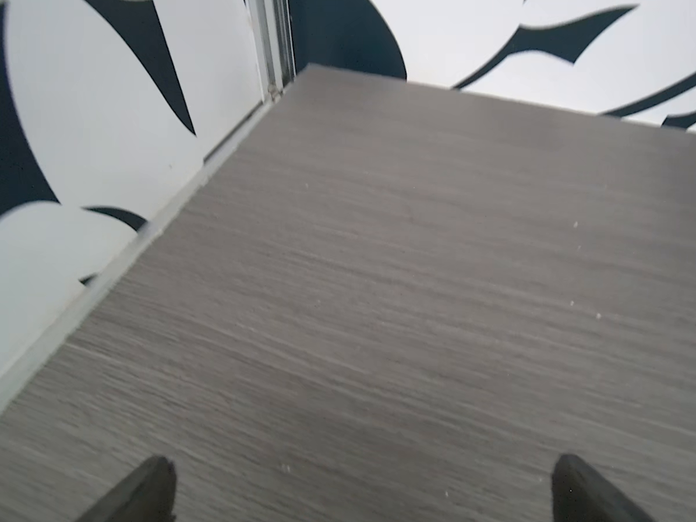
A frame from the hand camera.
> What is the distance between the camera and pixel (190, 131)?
37.7 cm.
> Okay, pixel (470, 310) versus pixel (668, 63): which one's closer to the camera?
Pixel (470, 310).
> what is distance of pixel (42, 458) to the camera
18.4 cm.
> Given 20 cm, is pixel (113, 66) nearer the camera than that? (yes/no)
No.
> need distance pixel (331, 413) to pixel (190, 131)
29.8 cm.
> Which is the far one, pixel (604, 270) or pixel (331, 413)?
Pixel (604, 270).
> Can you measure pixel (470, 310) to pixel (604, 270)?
9.8 cm.
